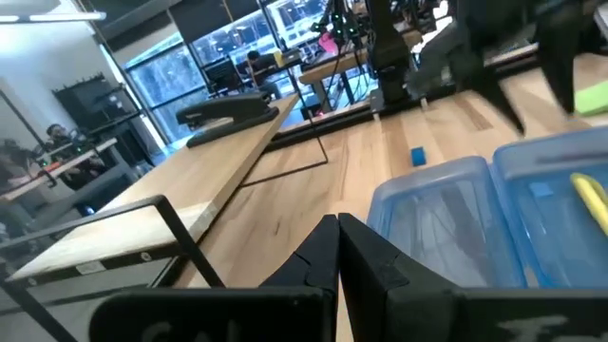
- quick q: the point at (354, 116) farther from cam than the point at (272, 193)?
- yes
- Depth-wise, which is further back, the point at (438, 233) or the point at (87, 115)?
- the point at (87, 115)
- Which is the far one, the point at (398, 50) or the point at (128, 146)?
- the point at (128, 146)
